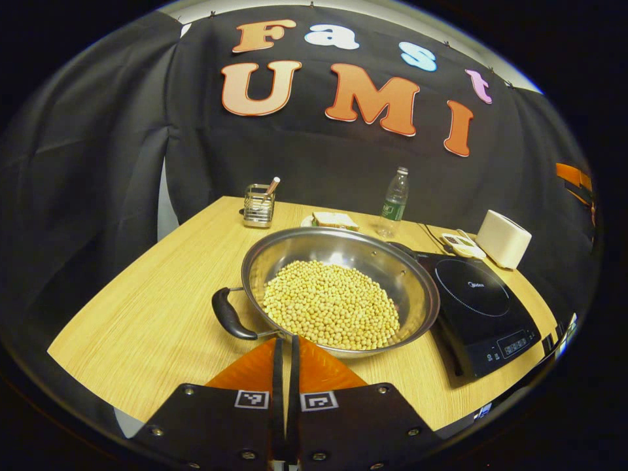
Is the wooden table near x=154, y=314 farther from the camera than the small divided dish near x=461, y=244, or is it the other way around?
The small divided dish
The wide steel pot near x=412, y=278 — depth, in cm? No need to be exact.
29 cm
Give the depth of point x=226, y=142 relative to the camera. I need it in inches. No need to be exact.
27 in
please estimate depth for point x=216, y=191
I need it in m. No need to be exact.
0.80 m
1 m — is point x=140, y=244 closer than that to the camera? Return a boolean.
True
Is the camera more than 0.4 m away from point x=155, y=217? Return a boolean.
True
